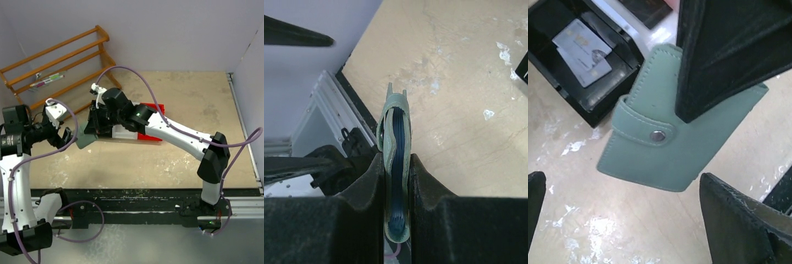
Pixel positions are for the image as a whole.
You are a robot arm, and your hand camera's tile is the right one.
the black card located at (642, 0) depth from viewpoint: 456 mm
the black bin located at (530, 38) depth from viewpoint: 414 mm
the black card located at (642, 0) lateral displacement: 17 mm right
lateral gap to the black bin located at (530, 38): 153 mm left
